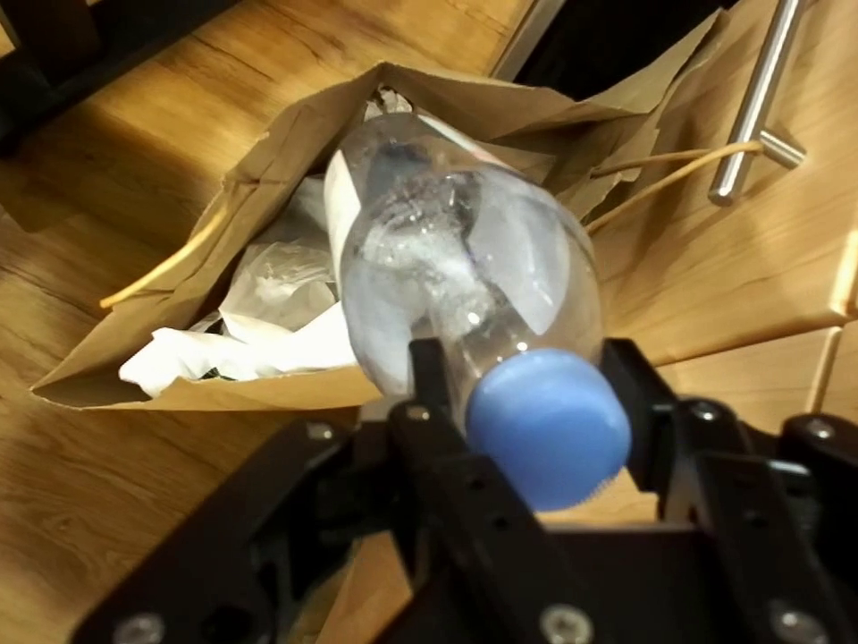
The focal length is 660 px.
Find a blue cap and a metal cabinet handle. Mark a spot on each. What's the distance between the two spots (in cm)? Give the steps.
Blue cap: at (549, 426), depth ≈ 13.4 cm
Metal cabinet handle: at (747, 131), depth ≈ 27.3 cm
Gap in the image plane ≈ 15.1 cm
Depth gap = 27.3 - 13.4 = 13.9 cm
Distance = sqrt(gap in the image plane^2 + depth gap^2) = sqrt(15.1^2 + 13.9^2) = 20.5 cm
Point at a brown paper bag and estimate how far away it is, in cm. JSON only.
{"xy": [521, 117], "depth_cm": 37.2}
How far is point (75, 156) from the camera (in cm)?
84.6
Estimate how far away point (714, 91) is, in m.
0.41
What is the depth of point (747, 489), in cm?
9.2
